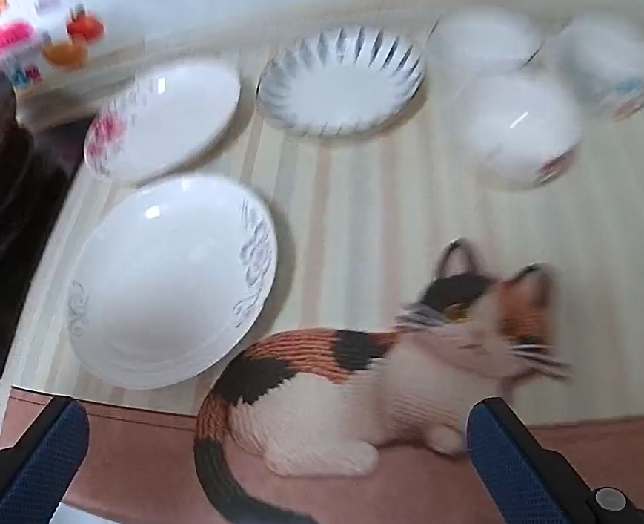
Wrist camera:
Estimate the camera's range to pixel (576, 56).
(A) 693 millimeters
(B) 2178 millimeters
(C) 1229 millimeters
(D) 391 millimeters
D
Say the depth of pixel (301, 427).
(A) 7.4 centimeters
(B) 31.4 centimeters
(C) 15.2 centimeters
B
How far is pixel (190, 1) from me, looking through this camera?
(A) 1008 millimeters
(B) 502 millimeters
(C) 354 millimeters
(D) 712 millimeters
B
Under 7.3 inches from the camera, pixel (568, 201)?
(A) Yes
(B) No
B
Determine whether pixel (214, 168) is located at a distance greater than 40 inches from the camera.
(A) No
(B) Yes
A
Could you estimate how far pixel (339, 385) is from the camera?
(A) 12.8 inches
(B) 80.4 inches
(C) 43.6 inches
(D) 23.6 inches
A
